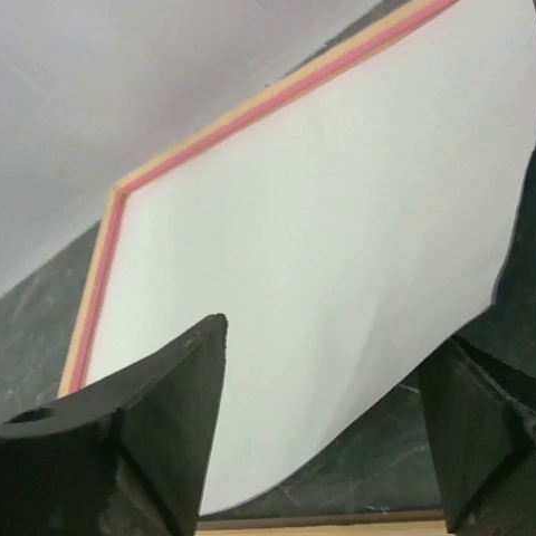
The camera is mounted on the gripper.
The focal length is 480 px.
how much distance between gripper fingers and the white sheet at (325, 231) -> 15.4 cm
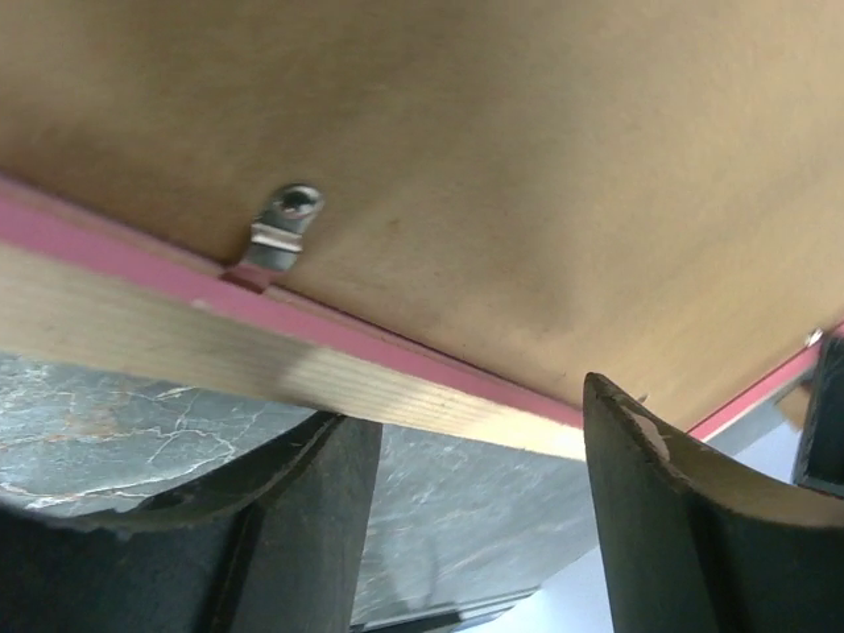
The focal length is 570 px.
how much distance between gripper fingers and the brown board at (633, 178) -> 6.5 cm
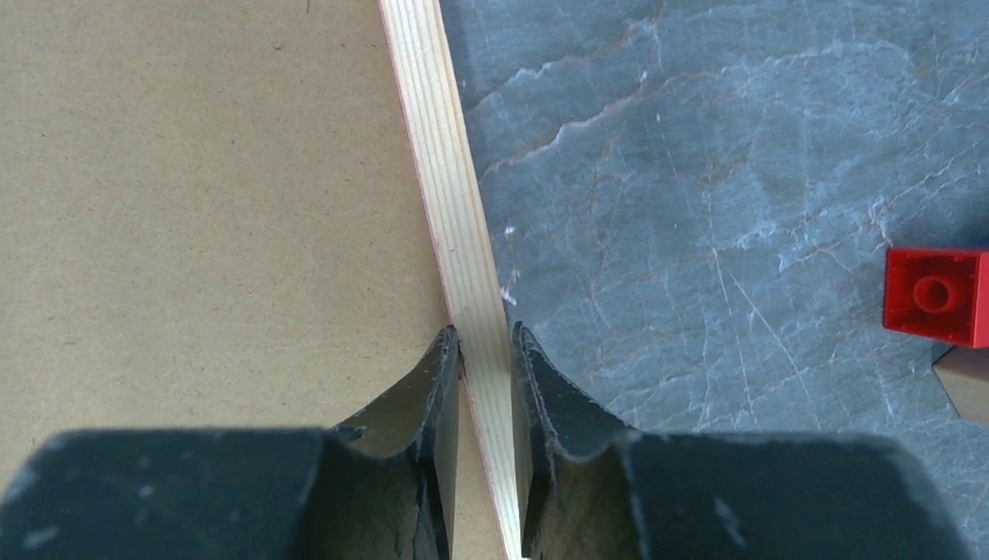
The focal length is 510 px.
how much distance between gripper fingers and the red block -> 16.1 cm
